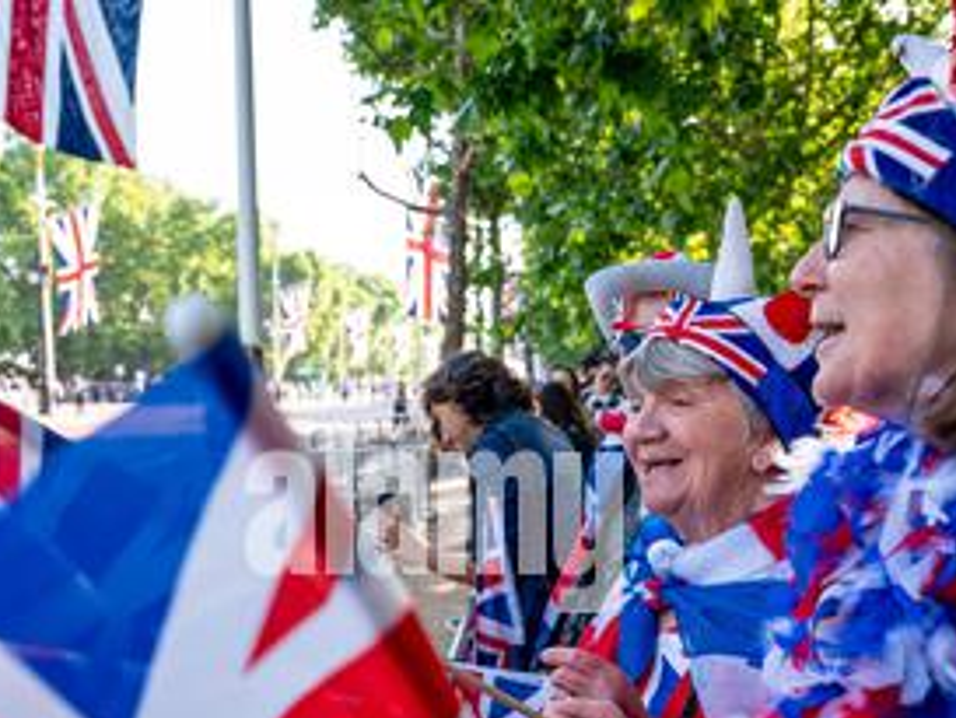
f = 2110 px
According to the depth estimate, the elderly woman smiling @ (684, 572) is 2.34 metres from the camera.
